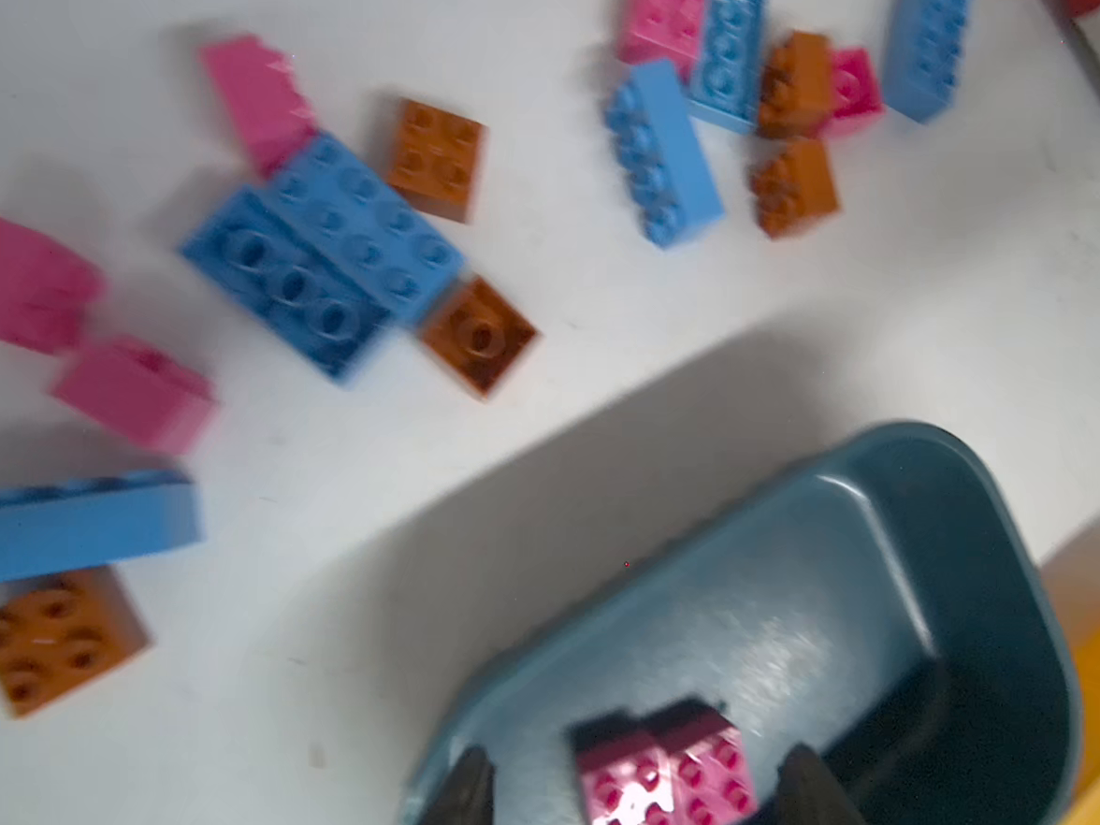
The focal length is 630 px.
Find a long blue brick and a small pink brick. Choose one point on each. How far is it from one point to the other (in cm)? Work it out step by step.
Long blue brick: at (22, 532), depth ≈ 18.1 cm
Small pink brick: at (665, 14), depth ≈ 27.0 cm
Offset in the image plane ≈ 26.9 cm
Depth offset = 27.0 - 18.1 = 8.9 cm
Straight-line distance = √(offset in the image plane² + depth offset²) = √(26.9² + 8.9²) = 28.3 cm
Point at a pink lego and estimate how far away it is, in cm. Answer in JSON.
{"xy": [16, 291], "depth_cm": 18.5}
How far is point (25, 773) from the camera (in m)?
0.200
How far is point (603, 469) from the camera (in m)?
0.266
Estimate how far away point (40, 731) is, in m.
0.202
